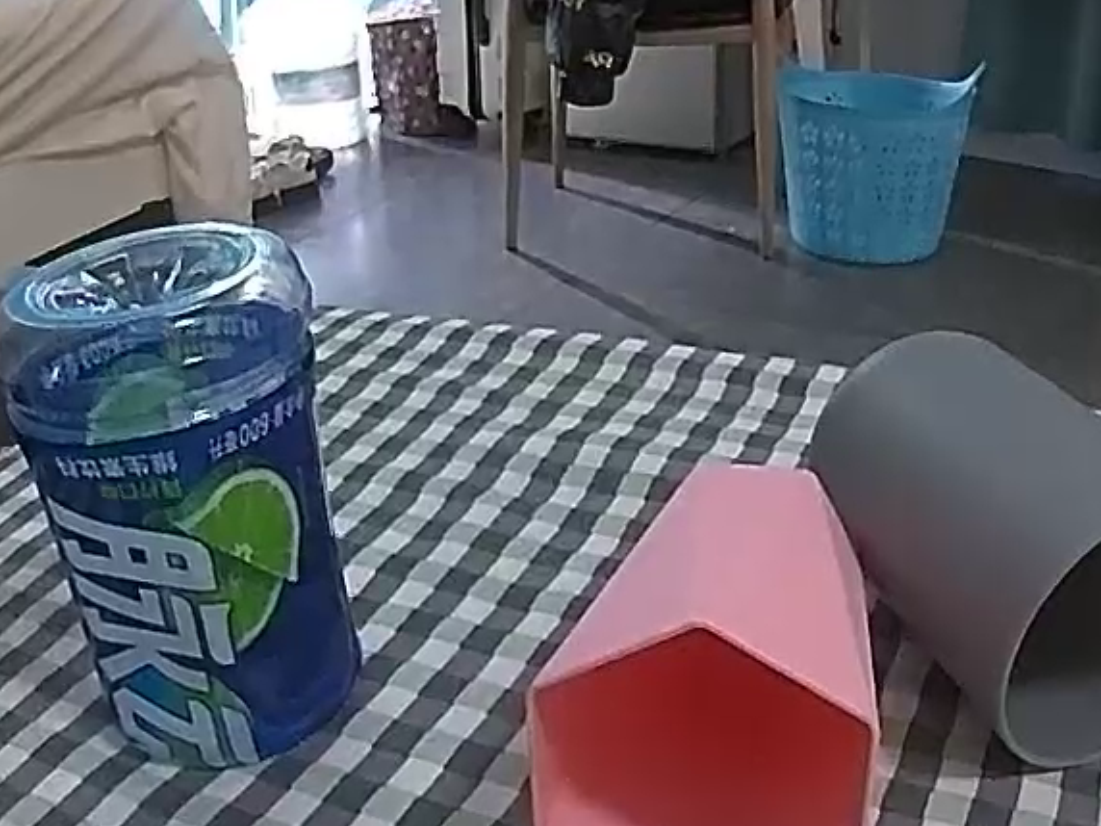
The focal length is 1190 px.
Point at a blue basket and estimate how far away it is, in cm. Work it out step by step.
Position in the image: (867, 160)
Opposite edges: (780, 164), (959, 168)
Size in pixels = sqrt((959 - 780)^2 + (168 - 164)^2) = 179 px
Physical size: about 31.0 cm
Distance = focal length * physical size / size in pixels = 1190 * 31.0 / 179 = 206.1 cm
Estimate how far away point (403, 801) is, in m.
0.252
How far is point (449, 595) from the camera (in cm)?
31.9
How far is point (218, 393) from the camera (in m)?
0.219
